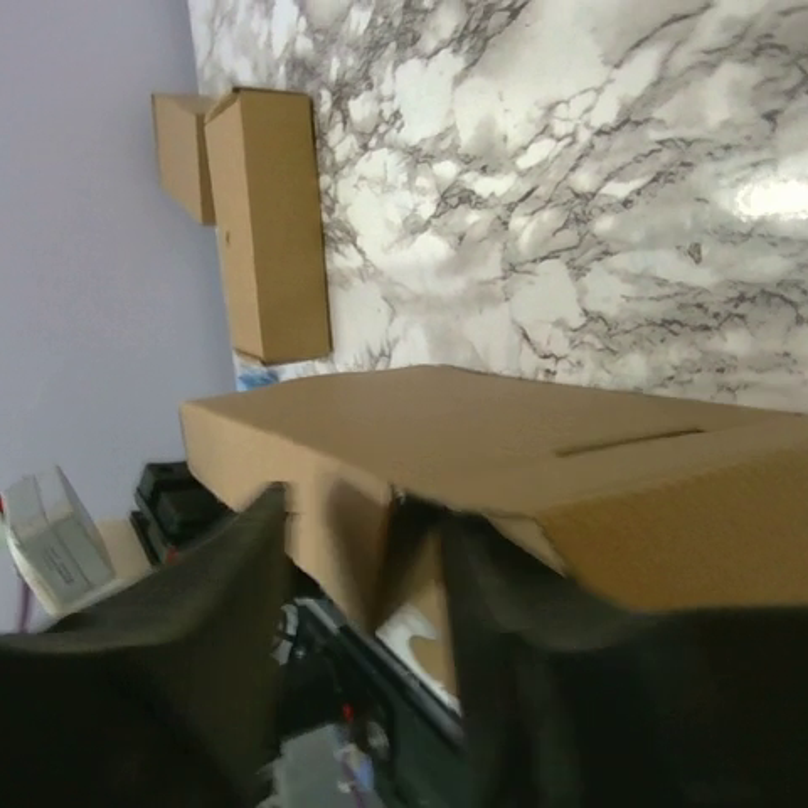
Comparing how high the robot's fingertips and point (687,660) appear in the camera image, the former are higher.
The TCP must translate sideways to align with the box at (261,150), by 8 centimetres left.
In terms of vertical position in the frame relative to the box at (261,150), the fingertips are further down.
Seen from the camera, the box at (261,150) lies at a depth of 44 centimetres.
